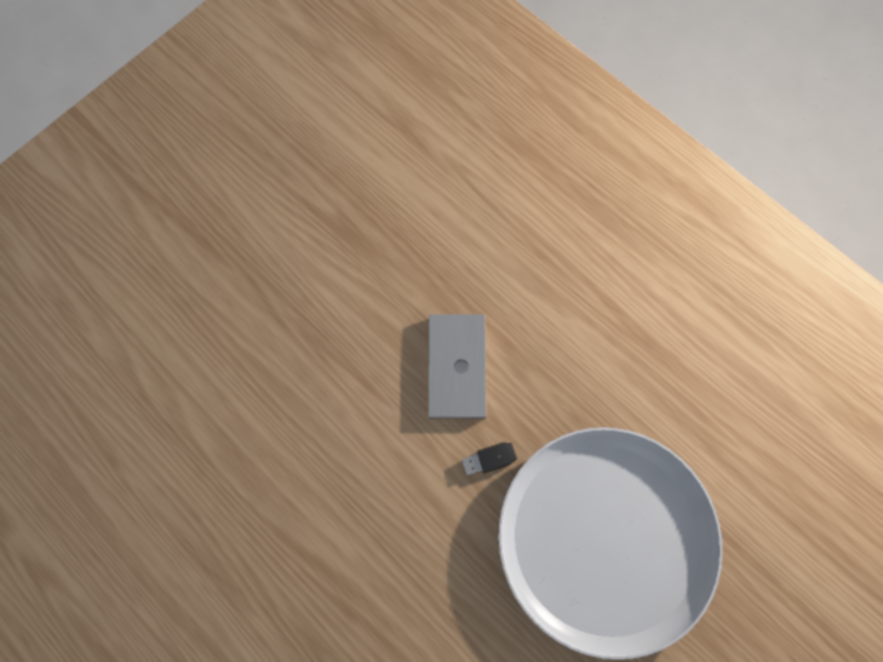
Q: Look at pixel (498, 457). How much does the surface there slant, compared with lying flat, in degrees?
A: About 1 degree
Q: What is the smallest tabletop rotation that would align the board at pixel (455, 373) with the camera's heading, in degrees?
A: About 5 degrees
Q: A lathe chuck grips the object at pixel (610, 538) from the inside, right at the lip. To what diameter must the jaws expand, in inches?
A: About 6 in
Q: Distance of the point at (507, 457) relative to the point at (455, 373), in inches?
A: About 3 in
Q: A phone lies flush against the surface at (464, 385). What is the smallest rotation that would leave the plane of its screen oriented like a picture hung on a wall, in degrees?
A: About 90 degrees
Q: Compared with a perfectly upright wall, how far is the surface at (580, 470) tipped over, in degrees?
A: About 90 degrees
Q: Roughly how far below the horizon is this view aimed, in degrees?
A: About 74 degrees
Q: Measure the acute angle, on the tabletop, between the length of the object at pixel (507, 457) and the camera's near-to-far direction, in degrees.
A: About 77 degrees
